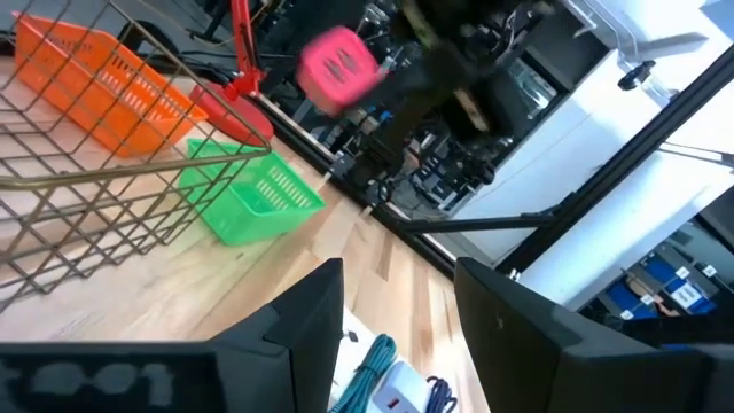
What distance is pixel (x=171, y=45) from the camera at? 61.5 centimetres.
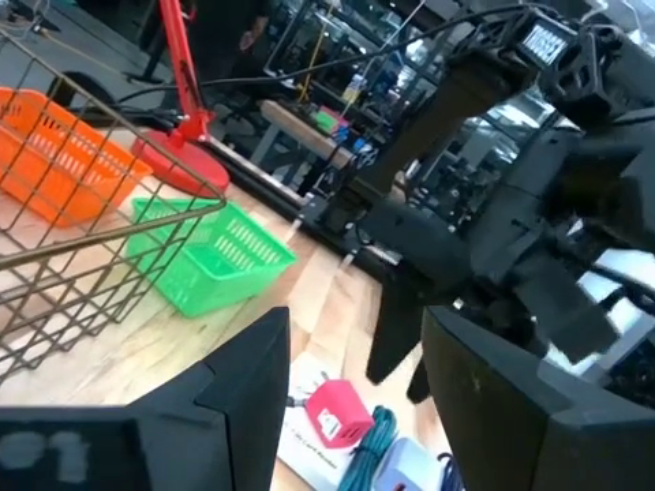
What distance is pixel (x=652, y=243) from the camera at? 20.8 centimetres.
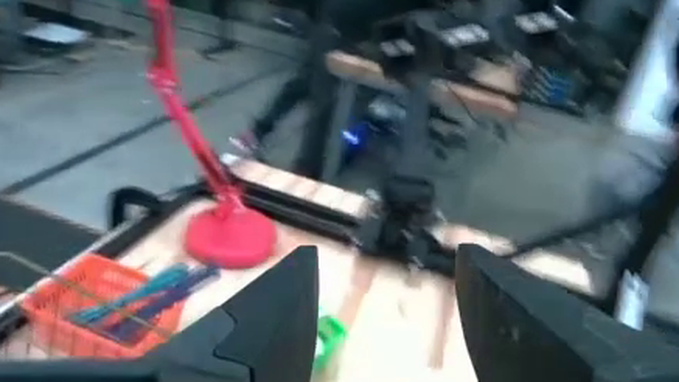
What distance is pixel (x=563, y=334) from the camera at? 6.6 centimetres.
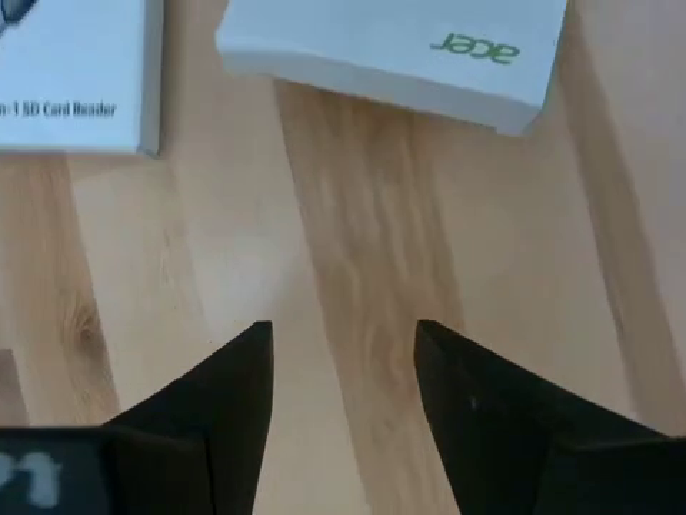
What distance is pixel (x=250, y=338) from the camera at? 9.3 centimetres.
